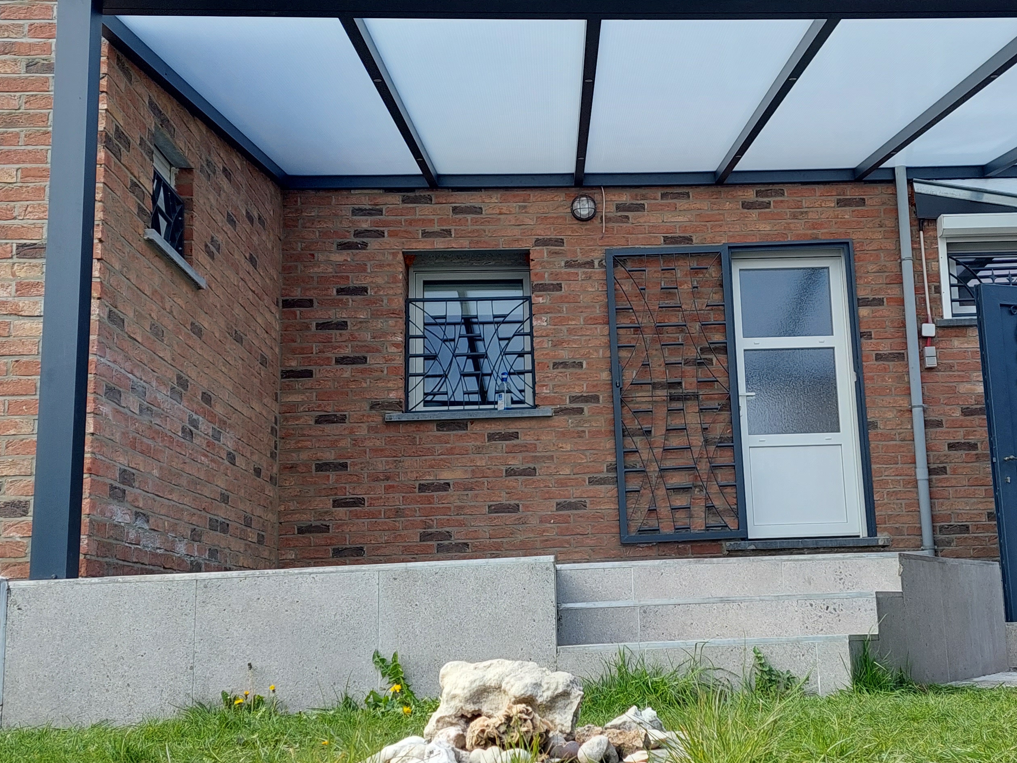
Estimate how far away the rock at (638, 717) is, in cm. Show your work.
Opposite edges: (603, 727), (664, 729)
Physical size ≈ 11.5 cm
Apparent size = sqrt((664 - 603)^2 + (729 - 727)^2) = 61 px
Focal length ≈ 1300 px
Depth = focal length * physical size / apparent size = 1300 * 11.5 / 61 = 245.1 cm
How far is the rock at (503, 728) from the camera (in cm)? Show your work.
Opposite edges: (466, 727), (553, 729)
Physical size ≈ 15.1 cm
Apparent size = sqrt((553 - 466)^2 + (729 - 727)^2) = 87 px
Depth = focal length * physical size / apparent size = 1300 * 15.1 / 87 = 225.6 cm
